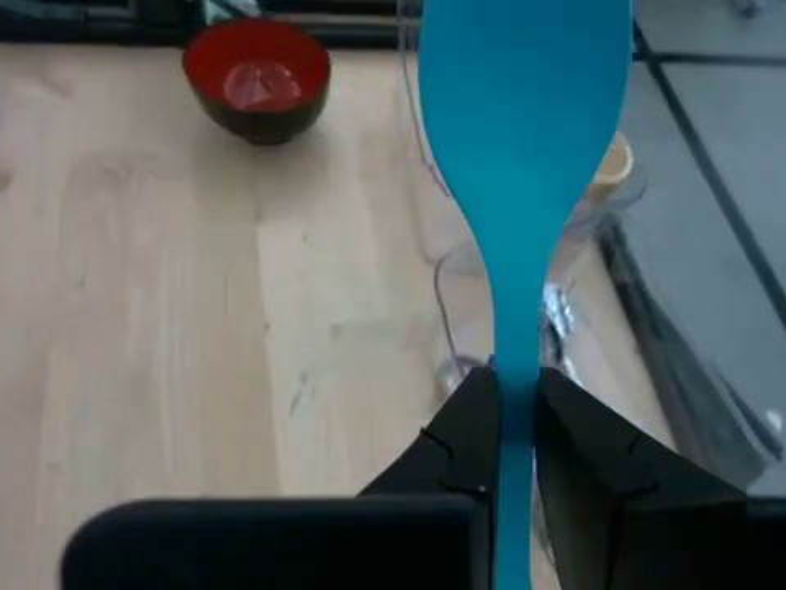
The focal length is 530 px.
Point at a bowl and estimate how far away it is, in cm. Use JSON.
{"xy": [256, 64], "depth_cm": 46.0}
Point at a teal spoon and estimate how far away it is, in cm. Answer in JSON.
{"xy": [526, 59], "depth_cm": 9.0}
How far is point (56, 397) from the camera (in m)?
0.343
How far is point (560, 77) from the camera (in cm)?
9.0
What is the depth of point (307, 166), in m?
0.471
